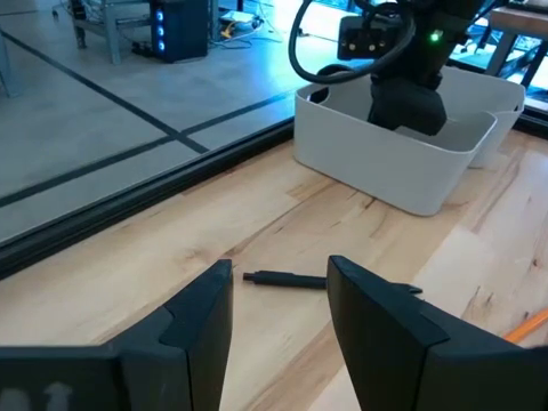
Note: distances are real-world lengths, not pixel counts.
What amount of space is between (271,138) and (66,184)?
1.530 meters

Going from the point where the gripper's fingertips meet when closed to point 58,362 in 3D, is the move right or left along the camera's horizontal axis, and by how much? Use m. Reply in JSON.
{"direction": "left", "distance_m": 0.022}

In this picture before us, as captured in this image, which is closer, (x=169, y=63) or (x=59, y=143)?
(x=59, y=143)

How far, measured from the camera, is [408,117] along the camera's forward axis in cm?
34.7

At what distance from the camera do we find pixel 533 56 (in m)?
3.028

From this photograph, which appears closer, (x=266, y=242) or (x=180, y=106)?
(x=266, y=242)

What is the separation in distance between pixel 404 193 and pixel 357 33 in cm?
16.4

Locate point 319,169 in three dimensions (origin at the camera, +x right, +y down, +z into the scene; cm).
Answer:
(5.1, -4.1, 43.4)

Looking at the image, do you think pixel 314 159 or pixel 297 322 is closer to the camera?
pixel 297 322

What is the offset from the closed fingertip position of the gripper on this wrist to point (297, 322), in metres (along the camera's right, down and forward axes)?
(0.016, 0.066, 0.164)

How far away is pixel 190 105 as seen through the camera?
2.453m

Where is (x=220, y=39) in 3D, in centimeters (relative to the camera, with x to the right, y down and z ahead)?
(-53.3, -165.6, 365.9)

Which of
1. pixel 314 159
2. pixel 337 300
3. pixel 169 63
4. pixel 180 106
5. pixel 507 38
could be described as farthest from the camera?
pixel 169 63

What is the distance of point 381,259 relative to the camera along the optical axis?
0.339 m

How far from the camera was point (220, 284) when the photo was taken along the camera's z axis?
85 mm

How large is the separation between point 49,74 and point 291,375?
316.8 centimetres

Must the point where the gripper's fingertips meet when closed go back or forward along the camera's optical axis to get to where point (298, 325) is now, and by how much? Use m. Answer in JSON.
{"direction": "forward", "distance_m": 0.161}

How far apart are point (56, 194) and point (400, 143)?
1.650 m

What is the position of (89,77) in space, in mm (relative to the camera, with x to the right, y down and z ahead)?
(-1399, -976, 2698)

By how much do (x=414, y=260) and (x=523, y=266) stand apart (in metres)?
0.103

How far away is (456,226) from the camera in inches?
15.39

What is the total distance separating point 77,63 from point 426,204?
3.297 metres

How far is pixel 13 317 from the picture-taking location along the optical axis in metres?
0.243

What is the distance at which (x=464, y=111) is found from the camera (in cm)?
55.3

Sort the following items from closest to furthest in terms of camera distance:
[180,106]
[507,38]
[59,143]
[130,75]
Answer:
[507,38] < [59,143] < [180,106] < [130,75]

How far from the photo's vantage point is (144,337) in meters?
0.060

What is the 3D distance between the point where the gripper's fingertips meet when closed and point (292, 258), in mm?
218
